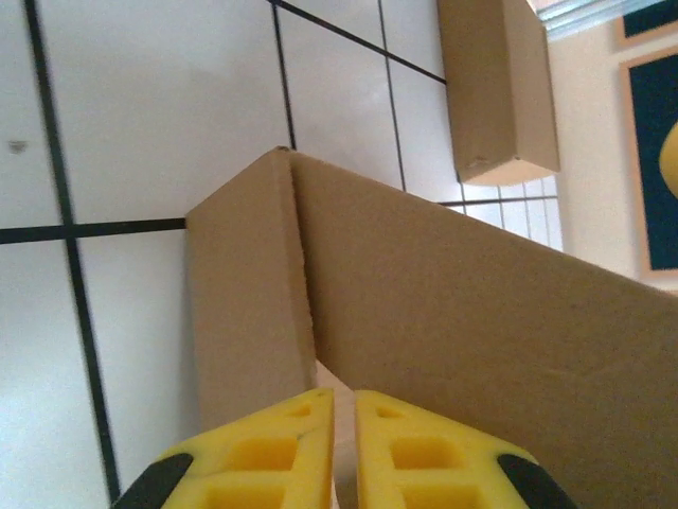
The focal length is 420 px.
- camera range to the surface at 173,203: 15 centimeters.
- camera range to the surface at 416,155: 29 centimeters.
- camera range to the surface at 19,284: 11 centimeters.
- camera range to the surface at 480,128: 33 centimeters.
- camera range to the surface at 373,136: 25 centimeters.
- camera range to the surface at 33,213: 11 centimeters.
